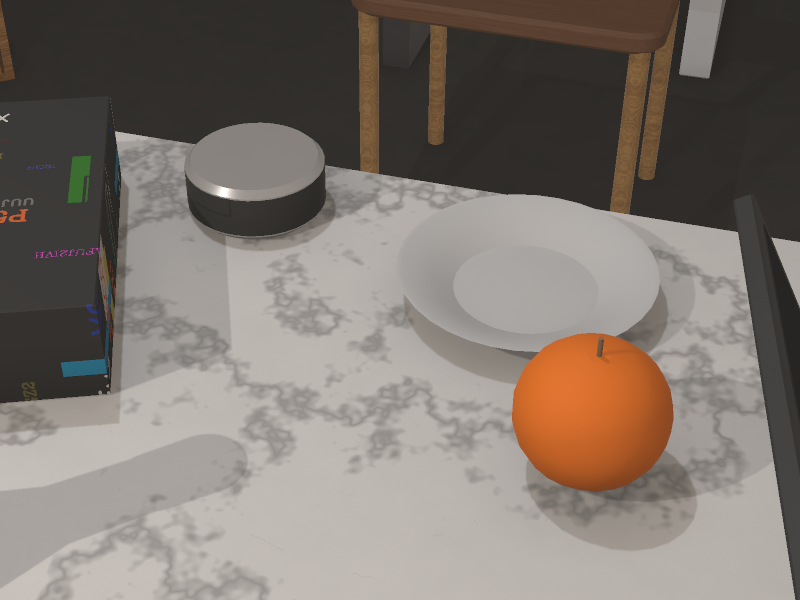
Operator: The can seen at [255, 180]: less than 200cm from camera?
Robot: yes
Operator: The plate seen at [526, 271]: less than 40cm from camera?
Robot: no
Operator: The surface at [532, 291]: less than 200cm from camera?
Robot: yes
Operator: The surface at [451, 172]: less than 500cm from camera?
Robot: yes
